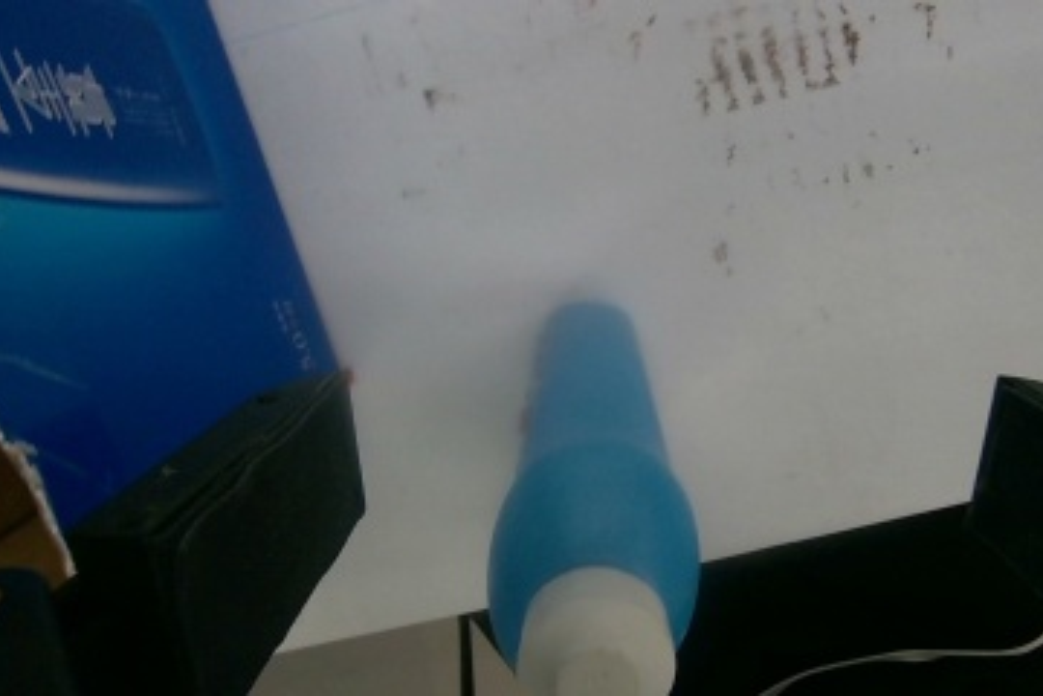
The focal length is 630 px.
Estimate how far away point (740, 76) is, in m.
0.270
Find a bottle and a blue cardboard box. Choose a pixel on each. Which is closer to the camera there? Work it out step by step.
Bottle: at (592, 552), depth: about 13.7 cm
Blue cardboard box: at (155, 320), depth: about 18.6 cm
Compare the depths: 13.7 < 18.6
Closer: bottle
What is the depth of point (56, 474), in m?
0.145
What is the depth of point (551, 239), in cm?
28.8
